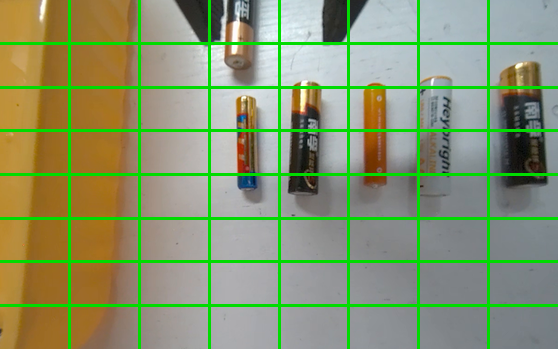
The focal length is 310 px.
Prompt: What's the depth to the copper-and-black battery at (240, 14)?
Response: 6.2 inches.

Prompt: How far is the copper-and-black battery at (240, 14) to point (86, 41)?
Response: 2.7 inches.

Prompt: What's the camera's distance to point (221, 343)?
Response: 5.7 inches.

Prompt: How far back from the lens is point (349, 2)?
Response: 3.2 inches.

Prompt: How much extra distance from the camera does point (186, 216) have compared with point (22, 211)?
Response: 2.4 inches.

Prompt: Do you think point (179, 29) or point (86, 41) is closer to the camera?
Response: Point (86, 41).

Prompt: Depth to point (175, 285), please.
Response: 6.0 inches.

